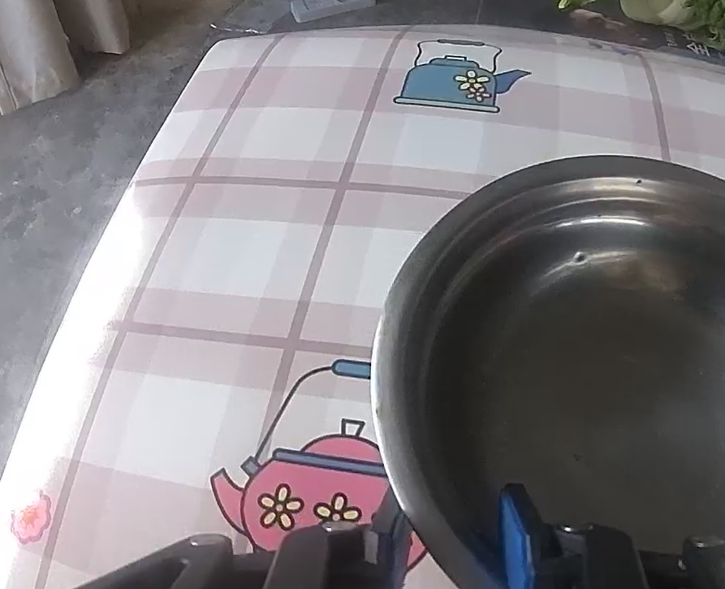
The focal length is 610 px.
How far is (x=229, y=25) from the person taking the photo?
4.223 ft

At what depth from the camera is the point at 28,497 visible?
0.635ft

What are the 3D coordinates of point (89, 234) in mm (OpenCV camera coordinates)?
(-463, -109, 951)

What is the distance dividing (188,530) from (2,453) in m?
0.74

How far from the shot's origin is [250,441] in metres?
0.20

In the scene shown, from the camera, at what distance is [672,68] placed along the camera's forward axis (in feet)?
1.02

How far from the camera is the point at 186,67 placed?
3.941ft

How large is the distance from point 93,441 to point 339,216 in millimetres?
132

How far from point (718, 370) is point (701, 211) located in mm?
53

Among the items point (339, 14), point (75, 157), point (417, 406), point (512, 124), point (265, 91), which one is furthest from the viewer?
point (339, 14)

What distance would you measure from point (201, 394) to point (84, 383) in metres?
0.05

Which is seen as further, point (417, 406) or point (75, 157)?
point (75, 157)

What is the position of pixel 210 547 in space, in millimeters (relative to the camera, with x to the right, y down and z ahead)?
(-25, 39, 88)

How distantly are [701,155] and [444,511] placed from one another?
9.05 inches

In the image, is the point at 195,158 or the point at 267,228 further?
the point at 195,158

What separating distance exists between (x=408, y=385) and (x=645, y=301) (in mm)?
85

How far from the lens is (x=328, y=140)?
0.922 feet

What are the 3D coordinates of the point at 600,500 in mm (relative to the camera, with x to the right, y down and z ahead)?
(65, 57, 152)

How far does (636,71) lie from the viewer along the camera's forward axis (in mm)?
304

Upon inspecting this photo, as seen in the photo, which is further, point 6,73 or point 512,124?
point 6,73

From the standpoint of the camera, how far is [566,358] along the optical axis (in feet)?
0.57

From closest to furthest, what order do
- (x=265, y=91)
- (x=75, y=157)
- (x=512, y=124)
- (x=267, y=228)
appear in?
1. (x=267, y=228)
2. (x=512, y=124)
3. (x=265, y=91)
4. (x=75, y=157)

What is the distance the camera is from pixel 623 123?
0.903 ft
